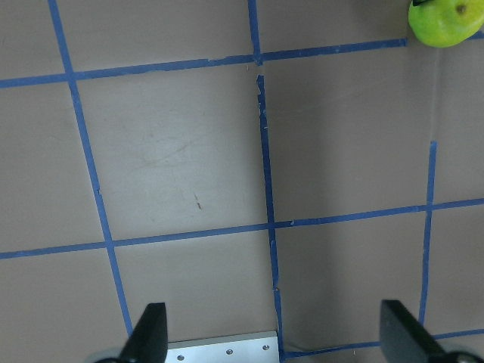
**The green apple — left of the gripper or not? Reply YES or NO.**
NO.

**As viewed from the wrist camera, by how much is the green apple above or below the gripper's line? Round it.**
It's 21 cm up.

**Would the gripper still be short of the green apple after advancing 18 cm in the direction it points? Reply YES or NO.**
YES.

